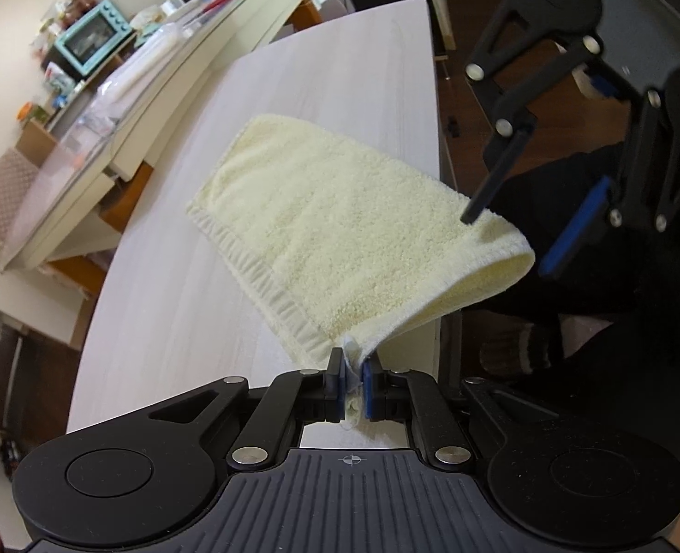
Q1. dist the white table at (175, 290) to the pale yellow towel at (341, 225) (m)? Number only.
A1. 0.166

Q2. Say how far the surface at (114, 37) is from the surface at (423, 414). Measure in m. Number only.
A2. 2.128

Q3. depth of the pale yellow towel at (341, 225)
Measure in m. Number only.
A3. 0.220

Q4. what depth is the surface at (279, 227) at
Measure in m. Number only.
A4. 0.244

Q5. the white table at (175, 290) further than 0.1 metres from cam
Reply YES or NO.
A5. YES

